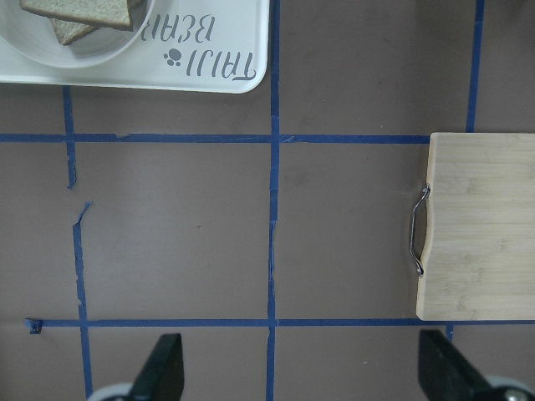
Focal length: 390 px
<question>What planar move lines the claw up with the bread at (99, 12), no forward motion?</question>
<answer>I'd say 0.190 m to the left and 0.231 m up.</answer>
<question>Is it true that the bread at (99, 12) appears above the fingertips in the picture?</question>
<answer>Yes.</answer>
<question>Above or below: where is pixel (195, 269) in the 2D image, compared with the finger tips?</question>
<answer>In the 2D image, pixel (195, 269) is above the finger tips.</answer>
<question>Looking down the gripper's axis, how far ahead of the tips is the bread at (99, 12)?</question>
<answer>0.264 m.</answer>
